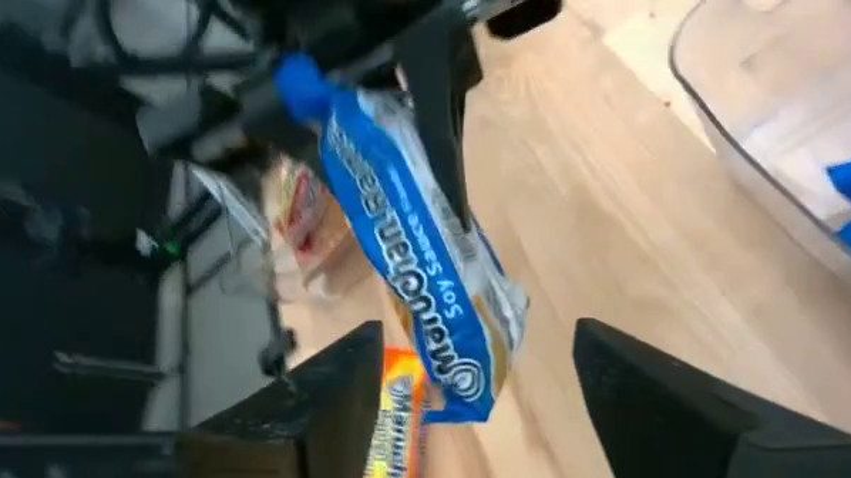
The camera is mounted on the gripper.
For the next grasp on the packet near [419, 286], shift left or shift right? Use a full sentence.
To reach the packet near [419, 286], the hand has to go left.
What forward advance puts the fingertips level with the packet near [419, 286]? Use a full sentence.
In the pointing direction, the distance still to close between the jaws and the packet near [419, 286] is 45 millimeters.
